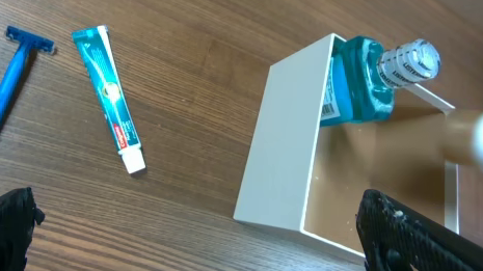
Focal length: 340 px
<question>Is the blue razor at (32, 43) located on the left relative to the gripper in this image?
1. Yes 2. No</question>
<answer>1.</answer>
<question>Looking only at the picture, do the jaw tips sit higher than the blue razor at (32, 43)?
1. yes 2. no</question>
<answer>2.</answer>
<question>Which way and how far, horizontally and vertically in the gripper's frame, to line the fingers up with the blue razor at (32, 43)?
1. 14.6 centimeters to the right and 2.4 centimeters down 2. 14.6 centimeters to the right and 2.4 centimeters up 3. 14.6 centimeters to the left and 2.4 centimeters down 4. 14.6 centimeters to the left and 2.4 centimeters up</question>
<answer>3.</answer>
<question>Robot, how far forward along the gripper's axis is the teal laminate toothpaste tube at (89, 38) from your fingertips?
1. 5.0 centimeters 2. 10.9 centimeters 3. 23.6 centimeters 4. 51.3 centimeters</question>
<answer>3.</answer>
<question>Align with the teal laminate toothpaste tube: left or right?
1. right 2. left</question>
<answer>2.</answer>
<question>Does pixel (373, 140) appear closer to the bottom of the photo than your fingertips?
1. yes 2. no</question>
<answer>2.</answer>
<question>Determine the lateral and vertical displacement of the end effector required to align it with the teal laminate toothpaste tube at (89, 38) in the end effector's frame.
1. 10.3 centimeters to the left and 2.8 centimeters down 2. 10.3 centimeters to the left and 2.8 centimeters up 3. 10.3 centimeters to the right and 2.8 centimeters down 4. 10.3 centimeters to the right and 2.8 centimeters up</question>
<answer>1.</answer>
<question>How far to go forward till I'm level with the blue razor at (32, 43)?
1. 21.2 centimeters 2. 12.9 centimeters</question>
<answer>1.</answer>
